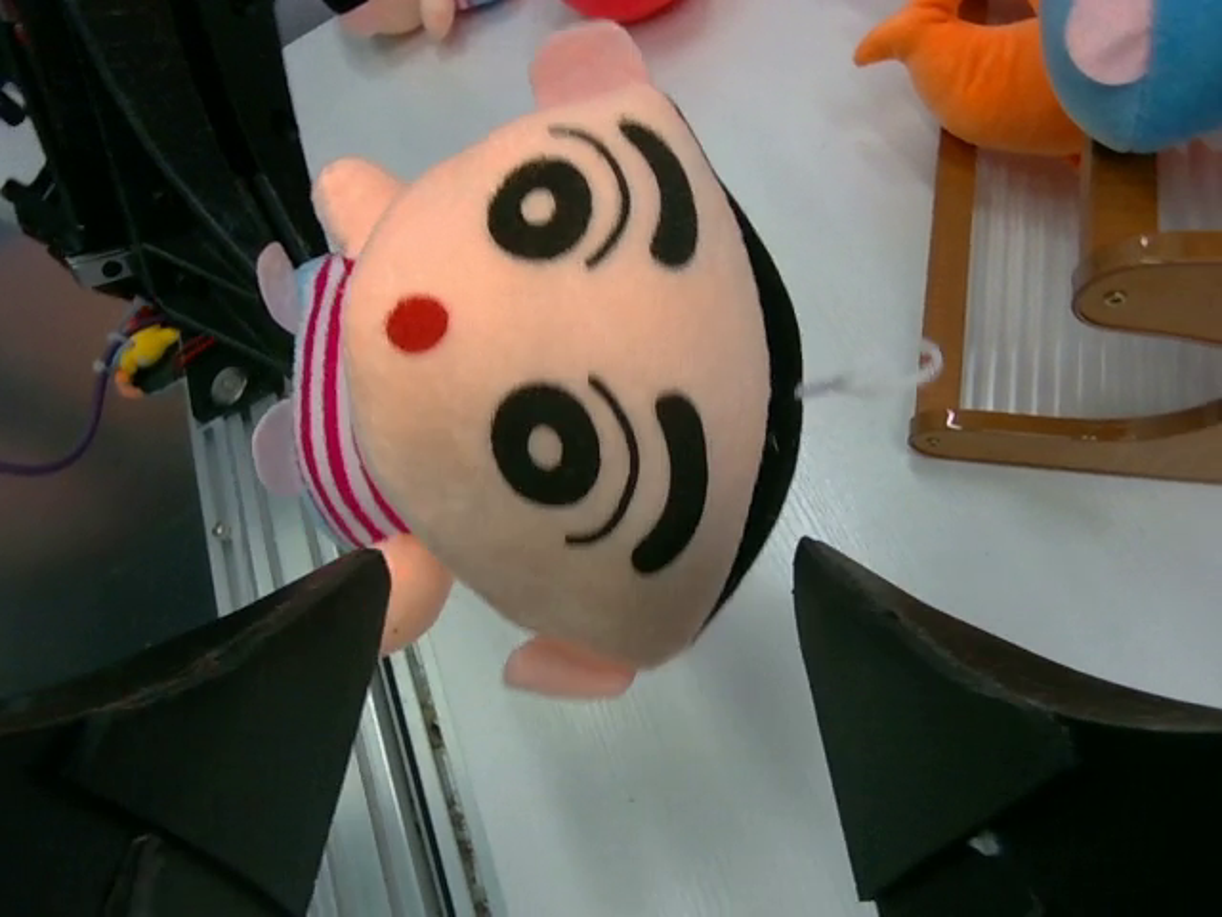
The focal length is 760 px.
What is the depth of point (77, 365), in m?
0.593
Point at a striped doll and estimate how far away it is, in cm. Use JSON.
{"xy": [308, 453], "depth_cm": 19.3}
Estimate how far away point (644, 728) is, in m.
0.375
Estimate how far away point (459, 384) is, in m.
0.141
